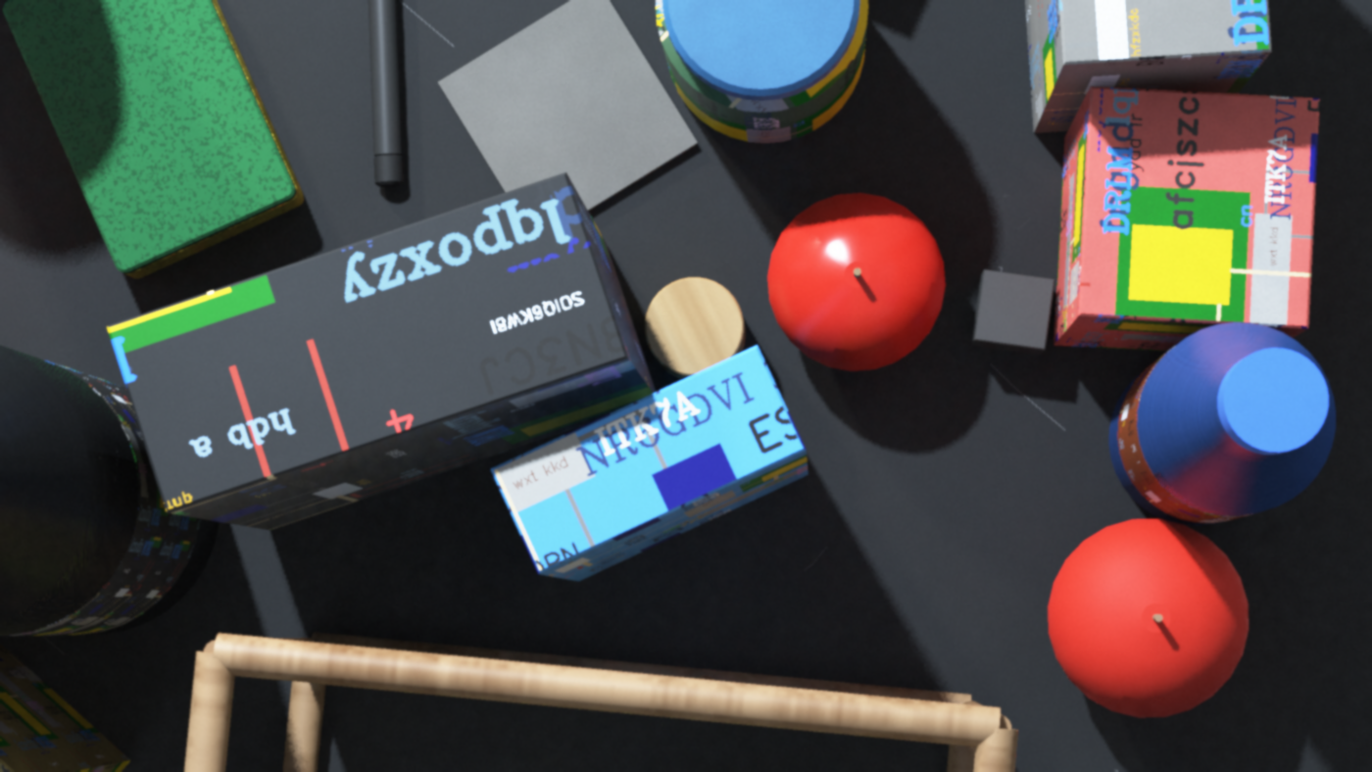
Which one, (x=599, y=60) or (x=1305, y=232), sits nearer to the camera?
(x=1305, y=232)

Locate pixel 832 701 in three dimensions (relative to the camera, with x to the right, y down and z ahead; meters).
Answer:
(0.043, 0.092, 1.075)

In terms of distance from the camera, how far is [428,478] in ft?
4.27

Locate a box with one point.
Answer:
(654, 468)

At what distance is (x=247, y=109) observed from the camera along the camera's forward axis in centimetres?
128.7

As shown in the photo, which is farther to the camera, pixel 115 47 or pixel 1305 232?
pixel 115 47

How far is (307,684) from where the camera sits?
1286 millimetres

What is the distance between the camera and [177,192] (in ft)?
4.22

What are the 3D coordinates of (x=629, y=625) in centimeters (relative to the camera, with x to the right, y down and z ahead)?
(-2.0, 8.4, 129.6)

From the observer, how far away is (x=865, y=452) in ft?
4.26

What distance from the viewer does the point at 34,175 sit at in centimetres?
131.4

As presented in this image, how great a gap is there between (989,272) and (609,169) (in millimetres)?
139

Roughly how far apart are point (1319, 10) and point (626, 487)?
346mm

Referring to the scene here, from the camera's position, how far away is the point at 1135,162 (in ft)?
3.85

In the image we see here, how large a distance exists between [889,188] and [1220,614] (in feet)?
0.64

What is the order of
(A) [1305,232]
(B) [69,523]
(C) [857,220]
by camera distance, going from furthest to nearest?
1. (C) [857,220]
2. (A) [1305,232]
3. (B) [69,523]

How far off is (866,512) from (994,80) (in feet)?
0.52

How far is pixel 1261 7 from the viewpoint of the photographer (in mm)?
1141
